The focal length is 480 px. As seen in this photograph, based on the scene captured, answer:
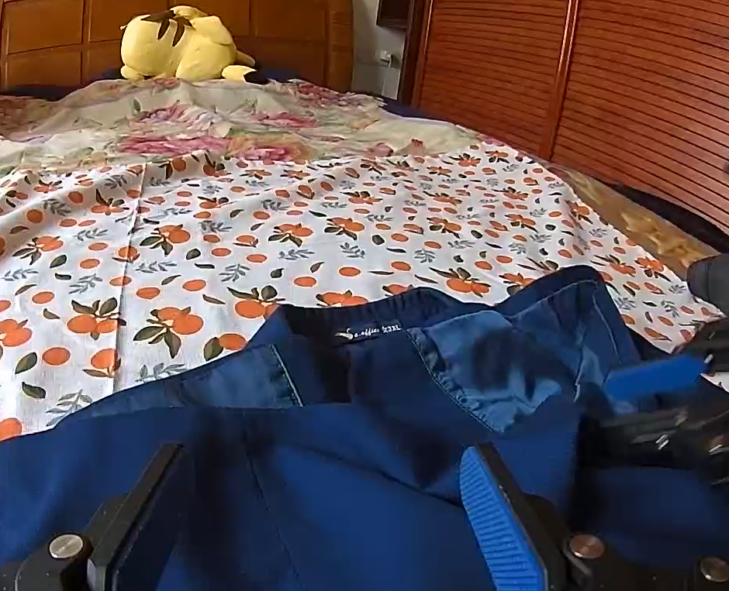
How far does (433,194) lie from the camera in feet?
2.347

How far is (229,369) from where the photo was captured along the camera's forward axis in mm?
251

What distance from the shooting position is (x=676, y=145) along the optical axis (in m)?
0.816

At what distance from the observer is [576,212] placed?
71.1cm

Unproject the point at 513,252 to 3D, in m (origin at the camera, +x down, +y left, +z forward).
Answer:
(-0.053, -0.178, 0.554)

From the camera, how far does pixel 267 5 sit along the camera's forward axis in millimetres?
1556

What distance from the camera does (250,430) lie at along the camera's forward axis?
0.209 m

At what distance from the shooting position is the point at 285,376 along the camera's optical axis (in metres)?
0.256

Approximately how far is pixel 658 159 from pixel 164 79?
136.1 cm

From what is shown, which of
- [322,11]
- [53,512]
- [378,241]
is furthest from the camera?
[322,11]

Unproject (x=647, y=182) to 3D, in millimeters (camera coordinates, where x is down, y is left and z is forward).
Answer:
(-256, -620, 896)

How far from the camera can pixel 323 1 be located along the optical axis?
165.3 centimetres

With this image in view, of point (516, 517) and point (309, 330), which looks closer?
point (516, 517)

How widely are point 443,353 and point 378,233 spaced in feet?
0.841

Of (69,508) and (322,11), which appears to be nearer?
(69,508)

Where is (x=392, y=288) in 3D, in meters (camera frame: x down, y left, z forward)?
(-0.006, -0.025, 0.432)

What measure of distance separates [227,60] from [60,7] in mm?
669

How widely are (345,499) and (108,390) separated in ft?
0.563

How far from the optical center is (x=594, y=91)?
3.221 feet

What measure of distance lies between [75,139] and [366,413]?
951mm

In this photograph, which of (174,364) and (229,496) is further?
(174,364)

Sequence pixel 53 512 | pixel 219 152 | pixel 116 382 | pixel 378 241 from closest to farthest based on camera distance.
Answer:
pixel 53 512, pixel 116 382, pixel 378 241, pixel 219 152

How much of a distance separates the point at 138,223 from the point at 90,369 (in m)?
0.251
